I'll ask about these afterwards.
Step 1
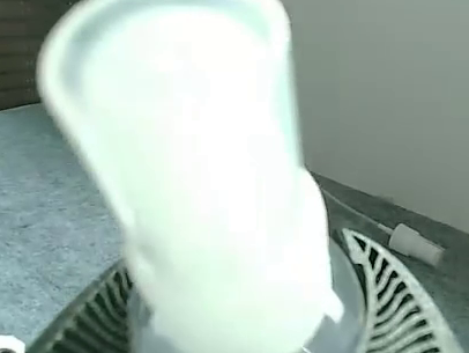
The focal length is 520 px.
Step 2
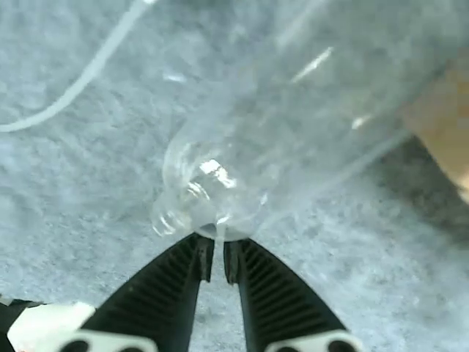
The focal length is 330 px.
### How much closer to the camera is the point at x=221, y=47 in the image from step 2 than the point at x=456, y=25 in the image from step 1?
31.5 centimeters

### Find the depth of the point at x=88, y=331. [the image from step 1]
9.1 centimeters

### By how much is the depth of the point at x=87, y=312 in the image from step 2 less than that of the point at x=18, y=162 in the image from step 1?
28.5 centimeters

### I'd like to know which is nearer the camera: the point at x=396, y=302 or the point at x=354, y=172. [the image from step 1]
The point at x=396, y=302

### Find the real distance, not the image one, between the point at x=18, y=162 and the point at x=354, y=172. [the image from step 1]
32.2 centimeters

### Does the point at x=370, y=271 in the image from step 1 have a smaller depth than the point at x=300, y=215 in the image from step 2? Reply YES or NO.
YES

